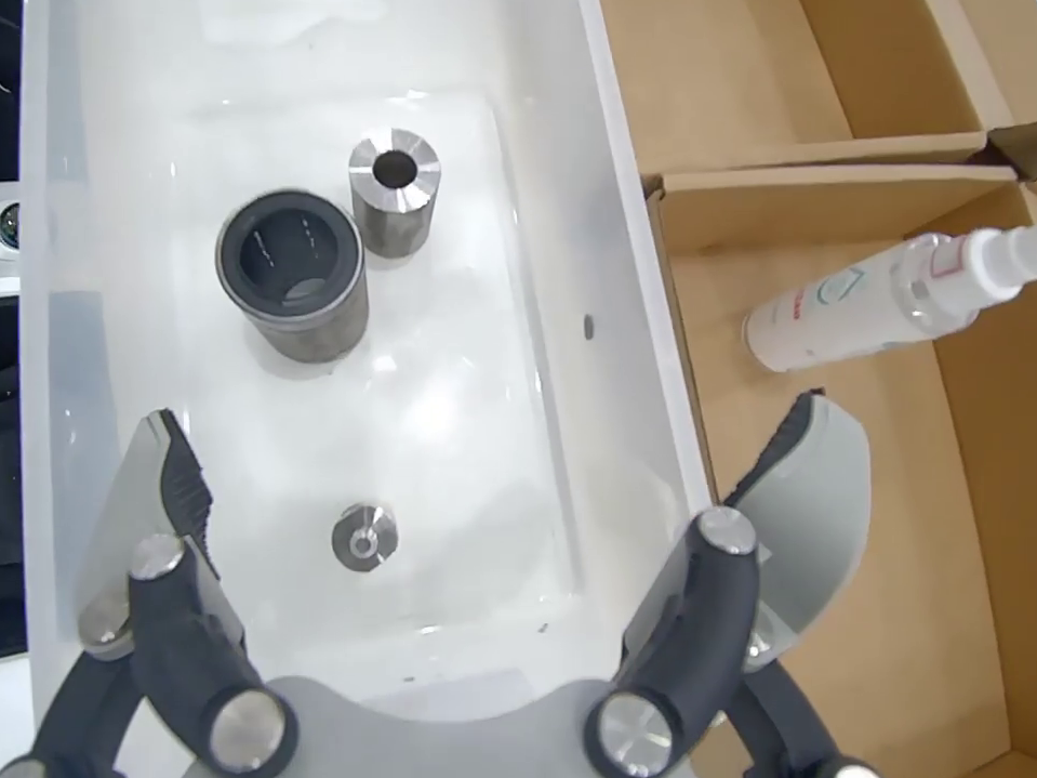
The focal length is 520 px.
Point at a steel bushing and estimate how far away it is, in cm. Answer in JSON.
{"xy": [394, 195], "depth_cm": 21.1}
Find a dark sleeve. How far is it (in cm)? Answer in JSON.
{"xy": [291, 272], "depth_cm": 22.2}
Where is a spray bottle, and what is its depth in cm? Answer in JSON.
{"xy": [883, 303], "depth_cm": 19.5}
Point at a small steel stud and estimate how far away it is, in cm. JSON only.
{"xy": [366, 536], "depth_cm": 19.5}
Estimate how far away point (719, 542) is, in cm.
8.0
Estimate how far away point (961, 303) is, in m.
0.17
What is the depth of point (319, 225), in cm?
19.1
